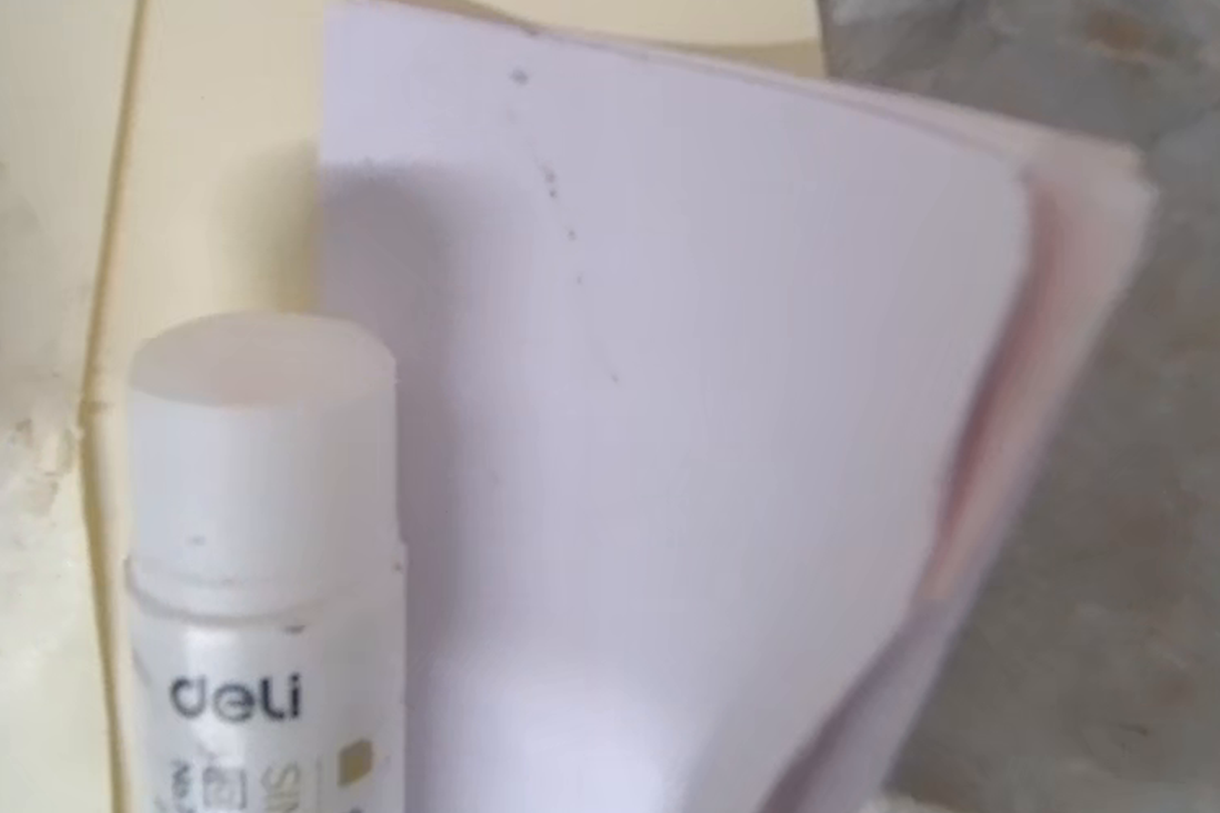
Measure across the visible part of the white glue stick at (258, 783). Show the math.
Actual size ≈ 2.2 cm
Endpoints: (145, 784), (402, 782)
Apparent size = √((402 - 145)² + (784 - 782)²) = 257 px
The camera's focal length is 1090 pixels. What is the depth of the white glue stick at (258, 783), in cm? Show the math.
Depth = focal length × actual size / apparent size = 1090 × 2.2 / 257 = 9.3 cm
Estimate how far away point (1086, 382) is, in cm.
9.5
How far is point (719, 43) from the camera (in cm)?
9.6
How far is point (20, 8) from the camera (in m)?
0.109
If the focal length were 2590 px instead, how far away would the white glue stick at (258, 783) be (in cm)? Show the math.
Depth = focal length × actual size / apparent size = 2590 × 2.2 / 257 = 22.2 cm
